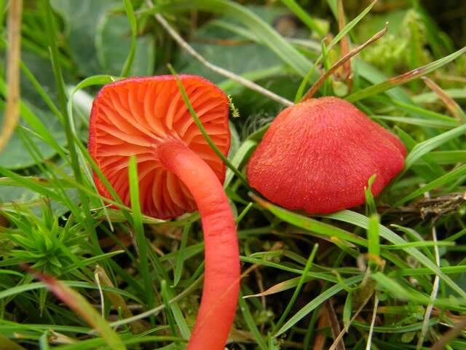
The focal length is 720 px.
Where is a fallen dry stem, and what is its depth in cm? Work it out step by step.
Position in the image: (217, 67)
Edges: (147, 3), (291, 105)
Size in the image = √((291 - 147)² + (105 - 3)²) = 176 px
Actual size ≈ 4.0 cm
Distance = focal length · actual size / size in the image = 720 · 4.0 / 176 = 16.4 cm
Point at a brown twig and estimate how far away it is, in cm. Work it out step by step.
Position in the image: (342, 62)
Edges: (301, 99), (387, 25)
Size in the image = √((387 - 301)² + (99 - 25)²) = 113 px
Actual size ≈ 2.2 cm
Distance = focal length · actual size / size in the image = 720 · 2.2 / 113 = 14.0 cm
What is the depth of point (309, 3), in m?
0.204
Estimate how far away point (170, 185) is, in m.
0.143
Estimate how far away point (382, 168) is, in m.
0.131
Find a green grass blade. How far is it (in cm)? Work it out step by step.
Position in the image: (140, 230)
Edges: (131, 157), (150, 307)
Size in the image = √((150 - 131)² + (307 - 157)²) = 151 px
Actual size ≈ 2.6 cm
Distance = focal length · actual size / size in the image = 720 · 2.6 / 151 = 12.4 cm
